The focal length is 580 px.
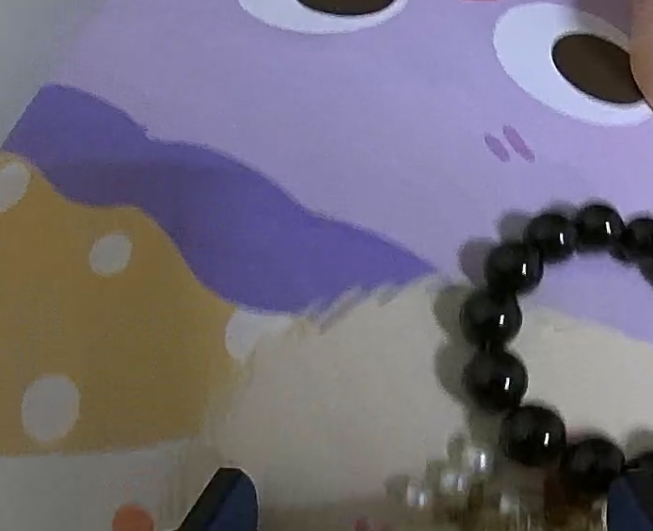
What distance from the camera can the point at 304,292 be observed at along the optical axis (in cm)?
14.6

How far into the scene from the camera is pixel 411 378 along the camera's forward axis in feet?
0.447

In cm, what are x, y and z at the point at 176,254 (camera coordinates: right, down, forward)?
(-4.0, -0.3, 15.1)

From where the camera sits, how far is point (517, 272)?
0.455 feet

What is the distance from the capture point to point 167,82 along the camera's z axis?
180mm

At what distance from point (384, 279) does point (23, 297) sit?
99mm

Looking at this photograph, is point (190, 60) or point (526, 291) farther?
point (190, 60)

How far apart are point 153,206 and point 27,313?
1.80 inches

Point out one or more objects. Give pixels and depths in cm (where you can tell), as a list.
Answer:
- black bead bracelet (617,351)
- table (71,293): 14.5 cm

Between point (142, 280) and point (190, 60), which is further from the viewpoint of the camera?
point (190, 60)

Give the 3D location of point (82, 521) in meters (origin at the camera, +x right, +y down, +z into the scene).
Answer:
(-0.060, 0.057, 0.119)

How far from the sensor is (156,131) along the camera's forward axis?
0.170m

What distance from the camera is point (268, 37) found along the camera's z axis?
19.0 cm

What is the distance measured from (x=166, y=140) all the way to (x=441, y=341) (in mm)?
100

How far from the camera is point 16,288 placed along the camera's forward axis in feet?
0.478

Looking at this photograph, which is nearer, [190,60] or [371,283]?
[371,283]

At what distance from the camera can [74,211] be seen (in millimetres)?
157

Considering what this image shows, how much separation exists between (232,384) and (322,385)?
0.84 inches
